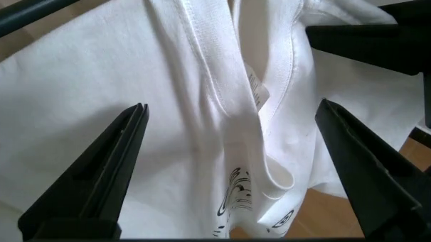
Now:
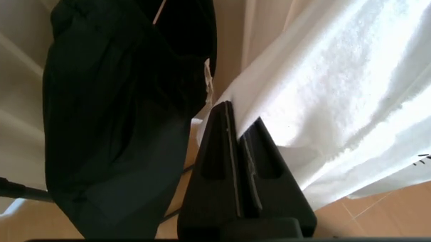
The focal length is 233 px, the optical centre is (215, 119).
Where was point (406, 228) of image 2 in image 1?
out of view
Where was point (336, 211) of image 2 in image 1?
out of view
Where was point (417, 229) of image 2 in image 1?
out of view
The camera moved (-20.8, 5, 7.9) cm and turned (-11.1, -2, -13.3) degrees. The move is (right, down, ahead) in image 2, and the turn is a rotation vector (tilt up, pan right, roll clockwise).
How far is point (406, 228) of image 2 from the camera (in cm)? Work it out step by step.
In image 1: out of view, so can't triangulate
Depth ≈ 101.5 cm
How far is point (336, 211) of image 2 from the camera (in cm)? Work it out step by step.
In image 1: out of view, so can't triangulate
Depth ≈ 107.5 cm
